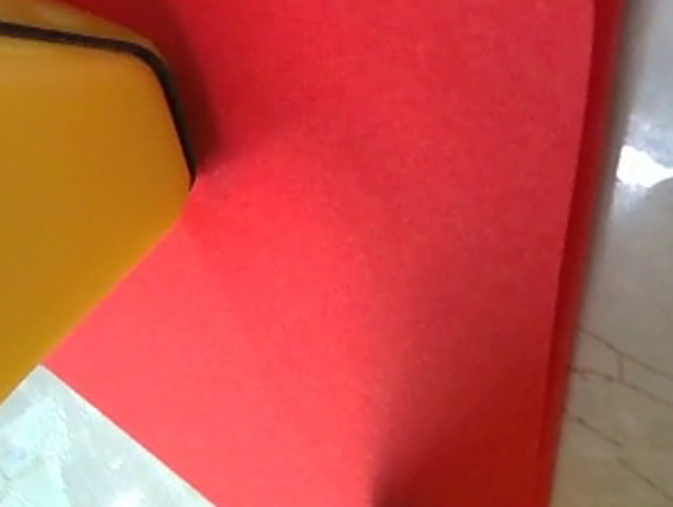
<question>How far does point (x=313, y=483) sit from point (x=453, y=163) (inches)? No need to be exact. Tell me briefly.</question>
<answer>The distance of point (x=453, y=163) from point (x=313, y=483) is about 2 in.</answer>
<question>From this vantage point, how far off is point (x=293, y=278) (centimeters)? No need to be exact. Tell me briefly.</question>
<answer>Point (x=293, y=278) sits 8 cm from the camera.</answer>
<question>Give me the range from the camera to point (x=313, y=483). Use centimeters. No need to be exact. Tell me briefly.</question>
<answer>The distance between the lens and point (x=313, y=483) is 10 cm.</answer>
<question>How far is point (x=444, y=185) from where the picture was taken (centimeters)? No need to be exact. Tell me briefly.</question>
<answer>Point (x=444, y=185) is at a depth of 6 cm.</answer>
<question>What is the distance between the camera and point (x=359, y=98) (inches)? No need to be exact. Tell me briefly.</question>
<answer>Relative to the camera, point (x=359, y=98) sits at a depth of 3 in.</answer>
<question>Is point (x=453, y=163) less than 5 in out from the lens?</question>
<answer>Yep.</answer>
